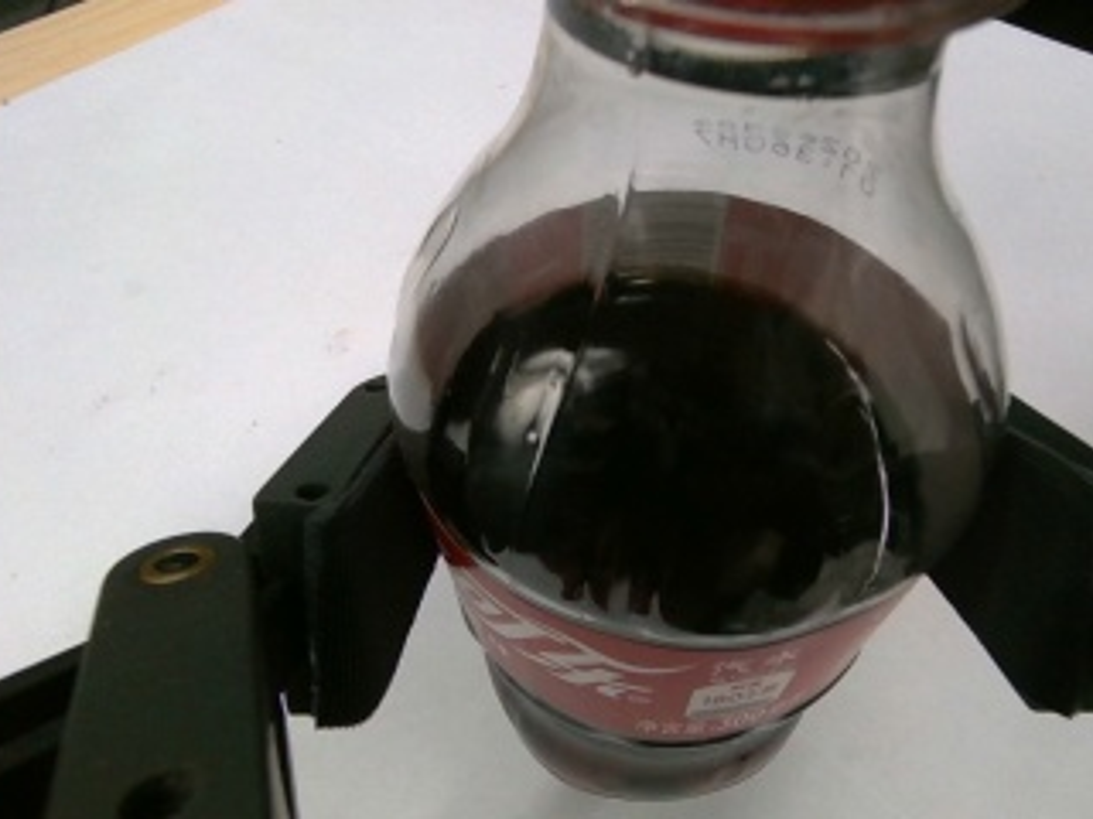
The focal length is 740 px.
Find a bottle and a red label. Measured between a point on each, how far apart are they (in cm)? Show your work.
Bottle: pixel (701, 383), depth: about 6.4 cm
Red label: pixel (640, 691), depth: about 7.9 cm
Gap across the image: about 3.3 cm
Depth gap = 7.9 - 6.4 = 1.5 cm
Straight-line distance = sqrt(gap across the image^2 + depth gap^2) = sqrt(3.3^2 + 1.5^2) = 3.6 cm
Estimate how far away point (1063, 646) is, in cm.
7.9
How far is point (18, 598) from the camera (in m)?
0.206
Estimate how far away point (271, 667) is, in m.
0.065
